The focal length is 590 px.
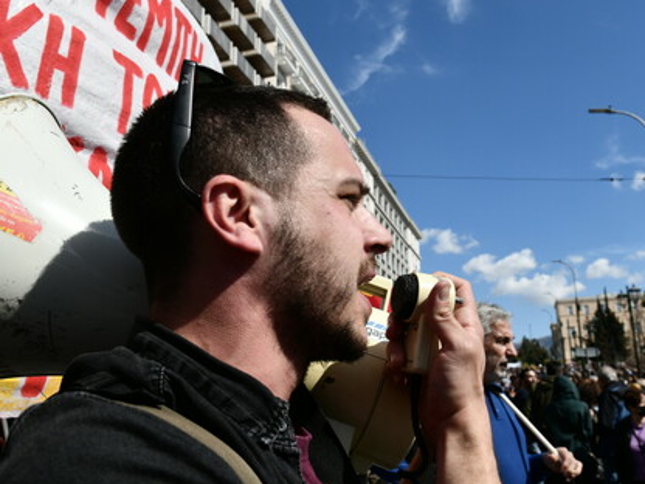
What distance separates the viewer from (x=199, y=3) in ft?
92.1

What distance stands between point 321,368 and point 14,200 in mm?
702

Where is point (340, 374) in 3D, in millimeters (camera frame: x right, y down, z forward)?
(40, 292, 1300)

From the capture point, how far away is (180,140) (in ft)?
3.37

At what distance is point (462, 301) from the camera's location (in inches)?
45.6

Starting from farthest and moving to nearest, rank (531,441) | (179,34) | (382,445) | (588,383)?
(588,383), (531,441), (179,34), (382,445)

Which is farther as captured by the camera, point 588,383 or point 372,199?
point 372,199

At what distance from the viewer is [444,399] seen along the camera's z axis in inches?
40.9

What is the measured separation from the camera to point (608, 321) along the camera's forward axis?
44.0m

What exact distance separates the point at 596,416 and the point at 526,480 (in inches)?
270

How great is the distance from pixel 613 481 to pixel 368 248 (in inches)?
268

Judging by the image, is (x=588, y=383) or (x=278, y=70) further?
(x=278, y=70)

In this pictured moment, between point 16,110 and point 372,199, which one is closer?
point 16,110

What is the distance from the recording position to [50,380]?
1.56 meters

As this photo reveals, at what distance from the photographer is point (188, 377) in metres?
0.86

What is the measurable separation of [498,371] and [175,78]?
8.89ft

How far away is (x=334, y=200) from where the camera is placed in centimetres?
111

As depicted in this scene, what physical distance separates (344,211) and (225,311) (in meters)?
0.29

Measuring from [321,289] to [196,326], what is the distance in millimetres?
224

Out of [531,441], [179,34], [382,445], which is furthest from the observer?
[531,441]

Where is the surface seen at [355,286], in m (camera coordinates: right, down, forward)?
(0.06, 0.08, 1.09)

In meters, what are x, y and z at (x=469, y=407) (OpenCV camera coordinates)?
(0.26, 0.29, 1.02)

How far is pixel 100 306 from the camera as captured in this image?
44.2 inches
